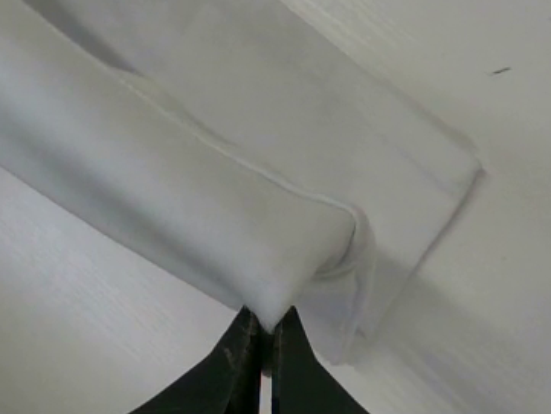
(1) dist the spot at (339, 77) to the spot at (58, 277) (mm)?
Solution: 189 mm.
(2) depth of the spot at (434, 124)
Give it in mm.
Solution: 299 mm.
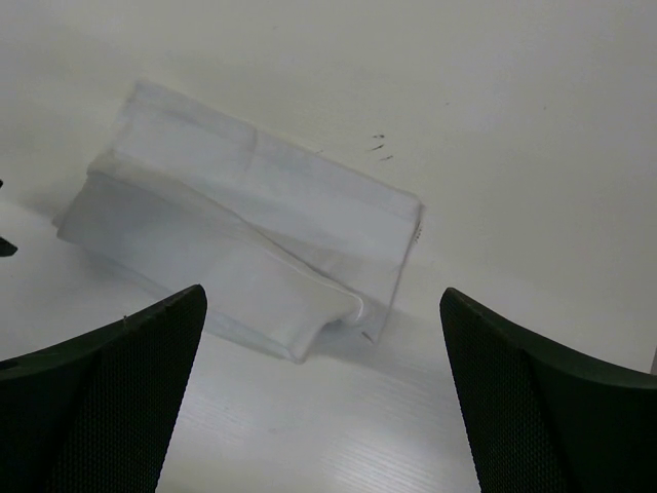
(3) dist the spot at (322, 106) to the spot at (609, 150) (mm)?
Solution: 276 mm.
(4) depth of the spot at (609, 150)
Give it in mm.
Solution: 376 mm.
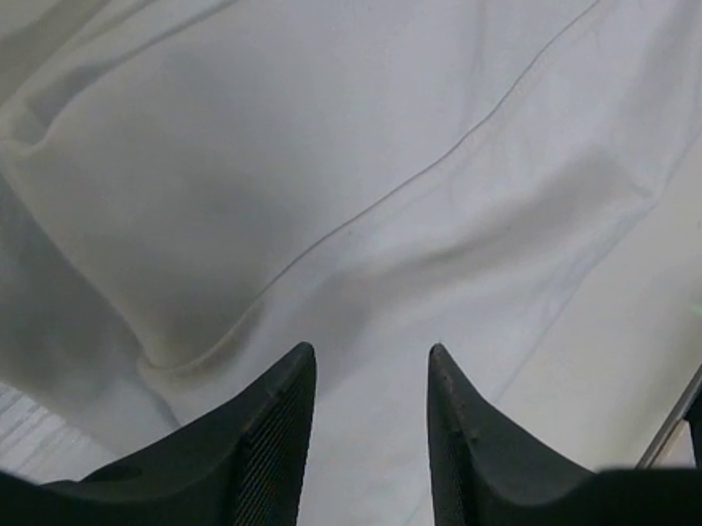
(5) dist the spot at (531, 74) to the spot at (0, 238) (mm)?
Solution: 174 mm.
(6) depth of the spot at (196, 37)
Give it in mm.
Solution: 149 mm.
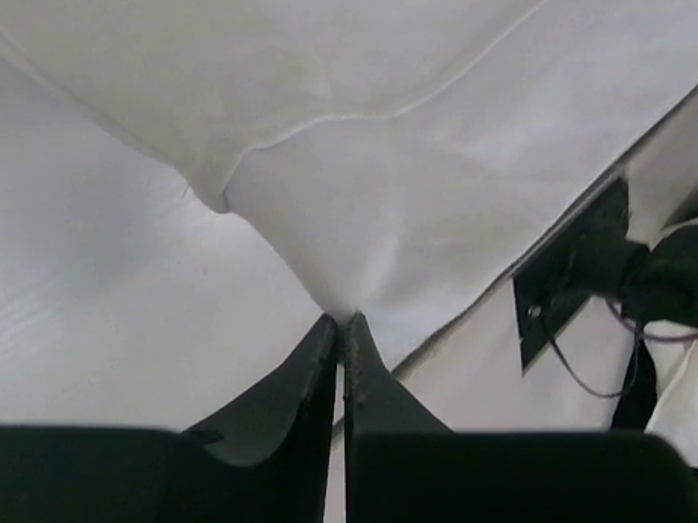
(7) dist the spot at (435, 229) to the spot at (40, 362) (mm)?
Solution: 199 mm.
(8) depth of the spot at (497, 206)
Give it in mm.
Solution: 213 mm.
